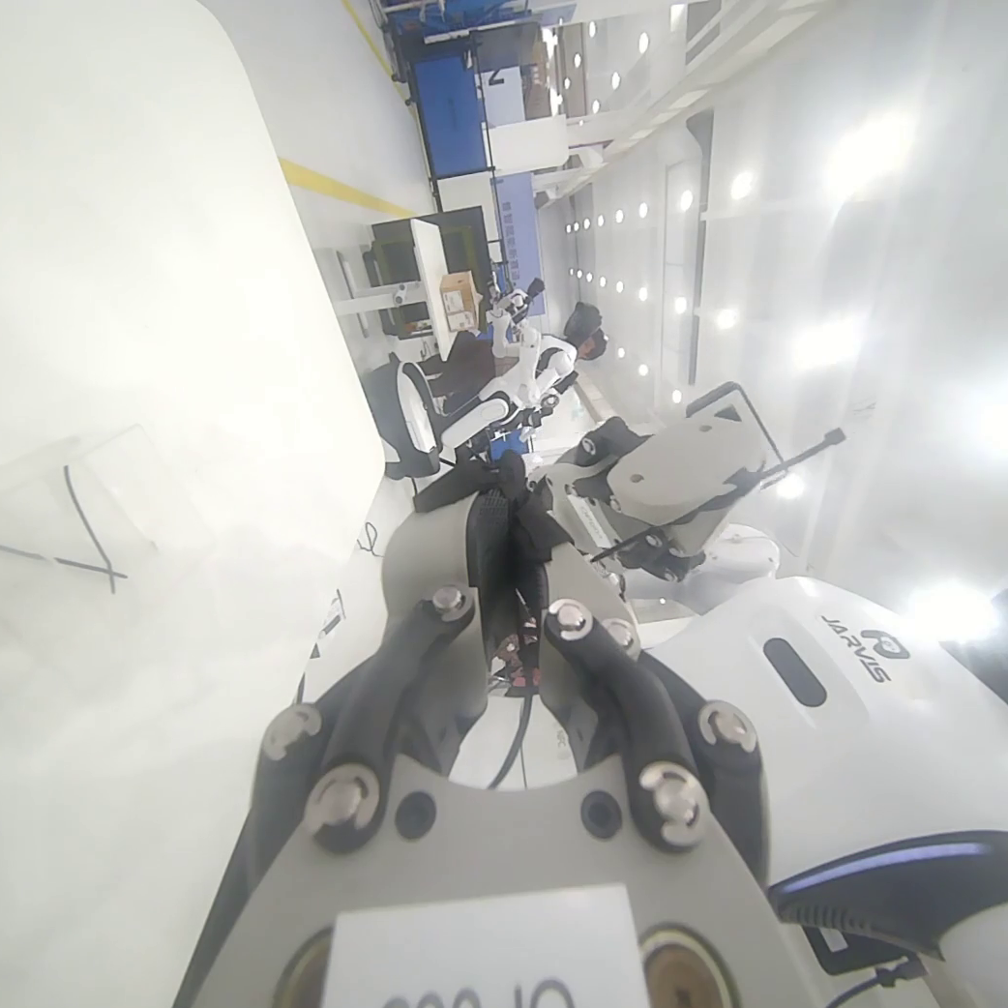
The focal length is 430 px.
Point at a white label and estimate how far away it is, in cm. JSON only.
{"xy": [554, 956], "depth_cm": 4.8}
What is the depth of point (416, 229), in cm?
186.9
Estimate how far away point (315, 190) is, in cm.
228.3
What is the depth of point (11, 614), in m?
0.218
